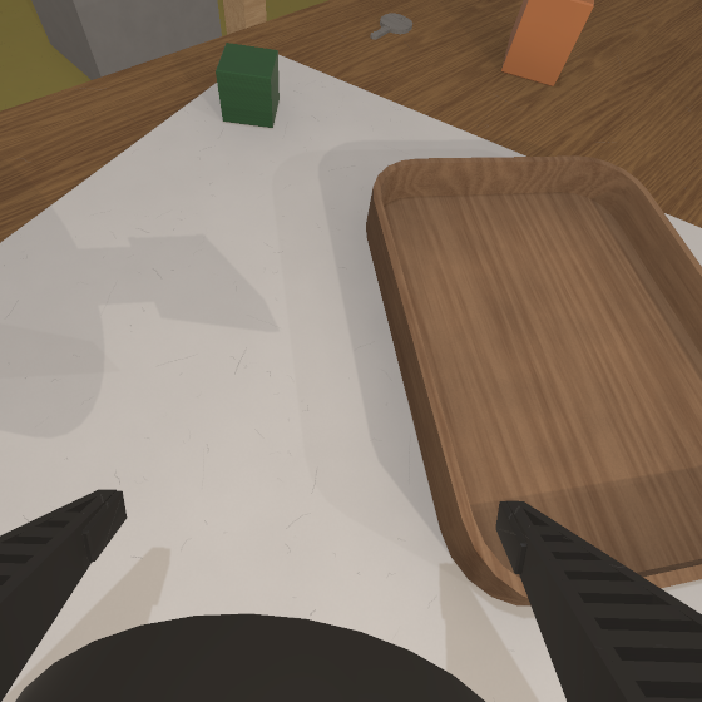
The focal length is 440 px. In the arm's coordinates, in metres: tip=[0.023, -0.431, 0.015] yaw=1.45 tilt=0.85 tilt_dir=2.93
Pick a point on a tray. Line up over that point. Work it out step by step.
Tray: at (547, 356)
Going straight down, the gripper lands at: (305, 538)
Offset right in the image ≈ 0.109 m
Offset up in the image ≈ 0.085 m
Image right, in the arm's axes = (cos(yaw), sin(yaw)) = (cos(1.45), sin(1.45)) = (0.121, 0.993)
Image up, in the arm's axes = (-sin(yaw), cos(yaw)) = (-0.993, 0.121)
Move = offset right × image right + offset up × image up = 0.109 × (0.121, 0.993) + 0.085 × (-0.993, 0.121) = (-0.071, 0.119) m
Goal = tip + move = (0.023, -0.431) + (-0.071, 0.119) = (-0.048, -0.312) m
Length of the move = √((-0.071)² + 0.119²) = 0.139 m
Already lined up (within 0.02 m)? 0.139 ≥ 0.02, so no
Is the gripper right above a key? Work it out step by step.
Key: at (392, 25)
Going straight down, the gripper lands at: (305, 538)
Offset right in the image ≈ 0.040 m
Offset up in the image ≈ 0.389 m
Image right, in the arm's axes = (cos(yaw), sin(yaw)) = (cos(1.45), sin(1.45)) = (0.121, 0.993)
Image up, in the arm's axes = (-sin(yaw), cos(yaw)) = (-0.993, 0.121)
Move = offset right × image right + offset up × image up = 0.040 × (0.121, 0.993) + 0.389 × (-0.993, 0.121) = (-0.381, 0.087) m
Goal = tip + move = (0.023, -0.431) + (-0.381, 0.087) = (-0.358, -0.344) m
Length of the move = √((-0.381)² + 0.087²) = 0.391 m
Lined up (within 0.02 m)? 0.391 ≥ 0.02, so no
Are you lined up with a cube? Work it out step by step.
Cube: at (248, 84)
Going straight down, the gripper lands at: (305, 538)
Offset right in the image ≈ -0.052 m
Offset up in the image ≈ 0.237 m
Image right, in the arm's axes = (cos(yaw), sin(yaw)) = (cos(1.45), sin(1.45)) = (0.121, 0.993)
Image up, in the arm's axes = (-sin(yaw), cos(yaw)) = (-0.993, 0.121)
Move = offset right × image right + offset up × image up = -0.052 × (0.121, 0.993) + 0.237 × (-0.993, 0.121) = (-0.242, -0.023) m
Goal = tip + move = (0.023, -0.431) + (-0.242, -0.023) = (-0.219, -0.454) m
Length of the move = √((-0.242)² + (-0.023)²) = 0.243 m
Lined up (within 0.02 m)? 0.243 ≥ 0.02, so no
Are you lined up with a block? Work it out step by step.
Block: at (544, 38)
Going straight down, the gripper lands at: (305, 538)
Offset right in the image ≈ 0.146 m
Offset up in the image ≈ 0.340 m
Image right, in the arm's axes = (cos(yaw), sin(yaw)) = (cos(1.45), sin(1.45)) = (0.121, 0.993)
Image up, in the arm's axes = (-sin(yaw), cos(yaw)) = (-0.993, 0.121)
Move = offset right × image right + offset up × image up = 0.146 × (0.121, 0.993) + 0.340 × (-0.993, 0.121) = (-0.320, 0.186) m
Goal = tip + move = (0.023, -0.431) + (-0.320, 0.186) = (-0.297, -0.245) m
Length of the move = √((-0.320)² + 0.186²) = 0.370 m
Lined up (within 0.02 m)? 0.370 ≥ 0.02, so no
